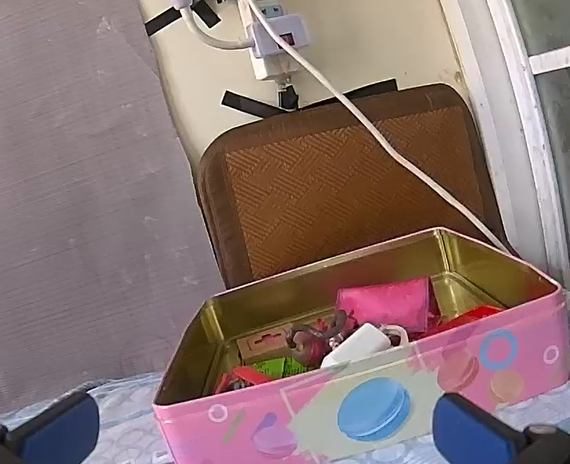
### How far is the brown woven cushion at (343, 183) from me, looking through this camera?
I'd say 613 mm.

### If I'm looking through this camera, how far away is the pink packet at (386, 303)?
471 mm from the camera.

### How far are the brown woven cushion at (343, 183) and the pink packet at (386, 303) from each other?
~190 mm

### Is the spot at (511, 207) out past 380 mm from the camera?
Yes

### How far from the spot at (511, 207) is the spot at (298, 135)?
302 mm or so.

